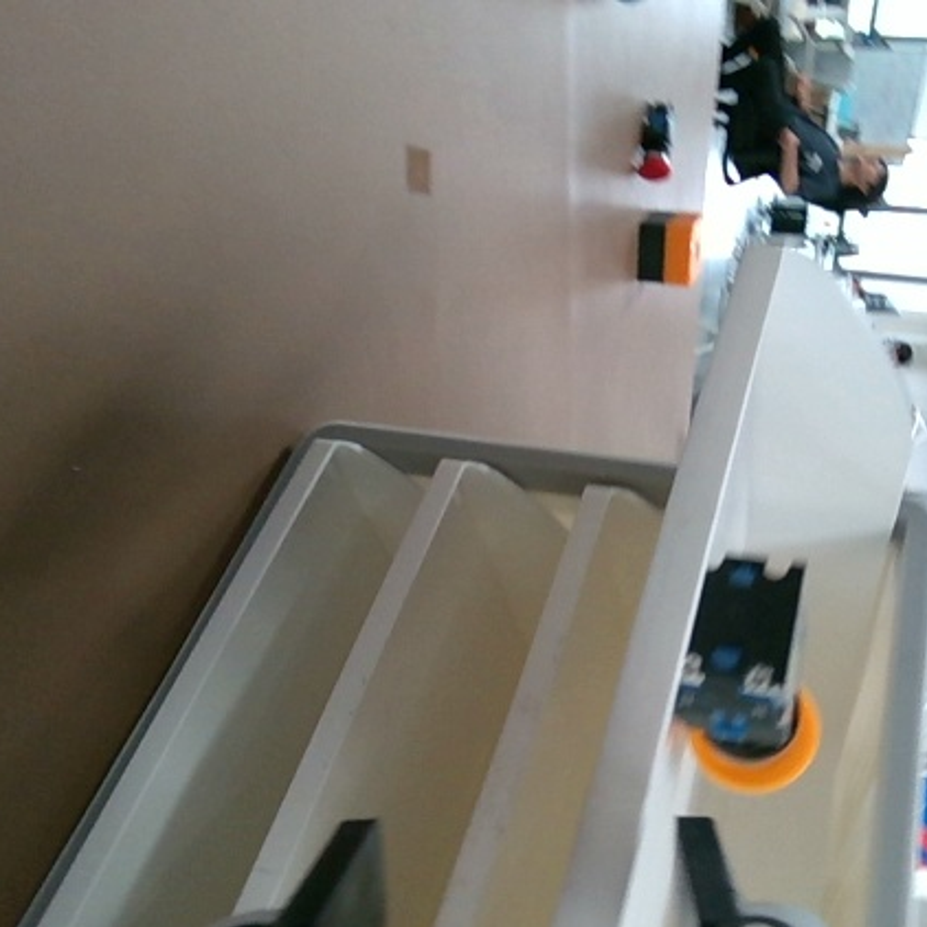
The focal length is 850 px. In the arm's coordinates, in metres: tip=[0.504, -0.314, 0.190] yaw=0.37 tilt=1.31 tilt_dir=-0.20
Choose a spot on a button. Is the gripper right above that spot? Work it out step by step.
Button: pixel (741, 684)
Where the gripper would land: left of the image
Gap right in the image ≈ 0.075 m
Gap up in the image ≈ -0.017 m
Image right, in the arm's axes = (cos(yaw), sin(yaw)) = (cos(0.37), sin(0.37)) = (0.932, 0.362)
Image up, in the arm's axes = (-sin(yaw), cos(yaw)) = (-0.362, 0.932)
Move = gap right × image right + gap up × image up = 0.075 × (0.932, 0.362) + (-0.017) × (-0.362, 0.932) = (0.076, 0.011) m
New position = tip + move = (0.504, -0.314) + (0.076, 0.011) = (0.580, -0.303) m
Length of the move = √(0.076² + 0.011²) = 0.077 m
Lined up (within 0.02 m)? 0.077 ≥ 0.02, so no
